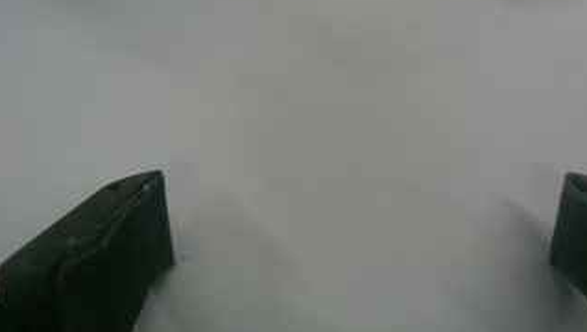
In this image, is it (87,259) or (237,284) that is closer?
(87,259)

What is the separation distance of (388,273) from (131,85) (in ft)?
0.361

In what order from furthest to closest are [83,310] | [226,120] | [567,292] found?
[226,120], [567,292], [83,310]

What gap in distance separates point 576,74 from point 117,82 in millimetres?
169

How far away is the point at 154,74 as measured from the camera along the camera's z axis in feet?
0.492

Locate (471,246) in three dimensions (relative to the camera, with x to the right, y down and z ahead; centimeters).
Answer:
(5.4, 2.4, 11.8)

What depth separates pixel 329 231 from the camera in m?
0.120

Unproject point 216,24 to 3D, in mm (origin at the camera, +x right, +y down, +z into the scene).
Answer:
(-29, -55, 157)

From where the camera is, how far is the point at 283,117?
5.49 inches

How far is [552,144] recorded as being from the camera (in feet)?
0.425

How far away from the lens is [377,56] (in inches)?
5.79

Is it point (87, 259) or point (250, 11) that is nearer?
point (87, 259)

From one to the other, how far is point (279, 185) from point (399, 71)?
61mm

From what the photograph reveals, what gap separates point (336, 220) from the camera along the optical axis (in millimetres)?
124

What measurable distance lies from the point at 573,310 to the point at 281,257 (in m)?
0.078

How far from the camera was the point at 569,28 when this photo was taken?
0.148m

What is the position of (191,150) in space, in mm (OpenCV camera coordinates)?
(-31, -5, 126)

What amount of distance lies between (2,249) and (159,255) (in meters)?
0.044

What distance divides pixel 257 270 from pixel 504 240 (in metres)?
0.075

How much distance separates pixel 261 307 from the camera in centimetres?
9.7

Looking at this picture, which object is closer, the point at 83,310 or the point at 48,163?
the point at 83,310

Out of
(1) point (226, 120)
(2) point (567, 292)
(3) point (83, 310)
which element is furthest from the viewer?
(1) point (226, 120)

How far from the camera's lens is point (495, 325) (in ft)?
0.358
